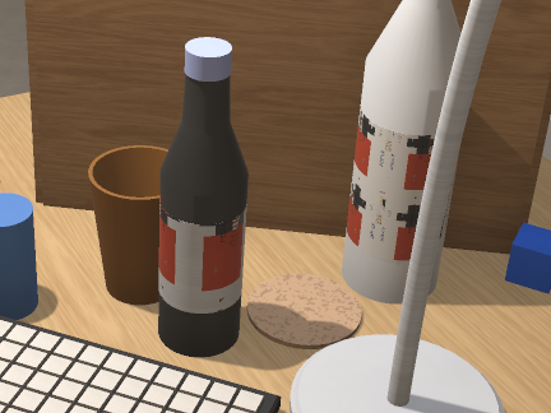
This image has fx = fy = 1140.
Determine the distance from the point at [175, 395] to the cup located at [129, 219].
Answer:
Straight line: 13.2 cm.
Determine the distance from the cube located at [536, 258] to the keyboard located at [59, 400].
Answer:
Straight line: 38.7 cm.
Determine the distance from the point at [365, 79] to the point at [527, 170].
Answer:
Straight line: 17.4 cm.
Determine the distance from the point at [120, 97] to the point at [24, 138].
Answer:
Straight line: 19.4 cm.
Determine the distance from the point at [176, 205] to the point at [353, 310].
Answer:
Straight line: 18.8 cm.
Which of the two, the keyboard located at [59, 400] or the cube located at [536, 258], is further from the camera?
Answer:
Farther: the cube
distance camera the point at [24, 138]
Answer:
Maybe 106.7 cm.
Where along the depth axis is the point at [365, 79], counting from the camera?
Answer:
Approximately 82.1 cm.
